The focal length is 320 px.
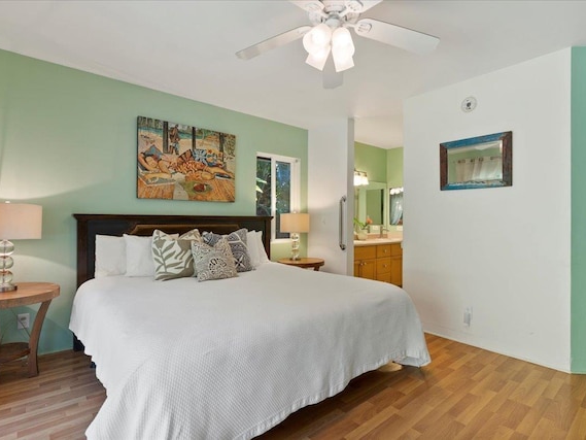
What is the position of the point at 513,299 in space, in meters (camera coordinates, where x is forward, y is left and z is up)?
(2.74, -1.90, -0.68)

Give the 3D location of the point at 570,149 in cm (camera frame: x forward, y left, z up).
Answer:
(242, -212, 53)

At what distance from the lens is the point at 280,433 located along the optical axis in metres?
1.74

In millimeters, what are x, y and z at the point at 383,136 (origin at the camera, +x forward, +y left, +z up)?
(5142, -1453, 1335)

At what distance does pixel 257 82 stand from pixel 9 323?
9.54ft

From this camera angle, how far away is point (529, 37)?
2272 mm

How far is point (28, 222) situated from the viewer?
7.70 feet

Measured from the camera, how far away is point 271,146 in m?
4.32

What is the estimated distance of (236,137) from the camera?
156 inches

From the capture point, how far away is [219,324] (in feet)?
5.13

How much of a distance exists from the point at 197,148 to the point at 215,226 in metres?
0.87

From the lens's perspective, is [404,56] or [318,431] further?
[404,56]

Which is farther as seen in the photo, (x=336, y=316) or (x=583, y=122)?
(x=583, y=122)

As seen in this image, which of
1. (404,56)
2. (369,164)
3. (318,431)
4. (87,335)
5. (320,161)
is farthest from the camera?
(369,164)

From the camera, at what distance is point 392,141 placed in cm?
546

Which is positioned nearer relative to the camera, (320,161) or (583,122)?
(583,122)

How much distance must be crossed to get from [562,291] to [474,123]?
1.60m

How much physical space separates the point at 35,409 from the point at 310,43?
2692 millimetres

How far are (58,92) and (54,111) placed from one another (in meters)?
0.18

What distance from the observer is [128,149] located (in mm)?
3169

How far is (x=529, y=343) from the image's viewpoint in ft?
8.63

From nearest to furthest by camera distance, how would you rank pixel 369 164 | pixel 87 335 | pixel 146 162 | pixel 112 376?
1. pixel 112 376
2. pixel 87 335
3. pixel 146 162
4. pixel 369 164

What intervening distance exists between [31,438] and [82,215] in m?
1.68
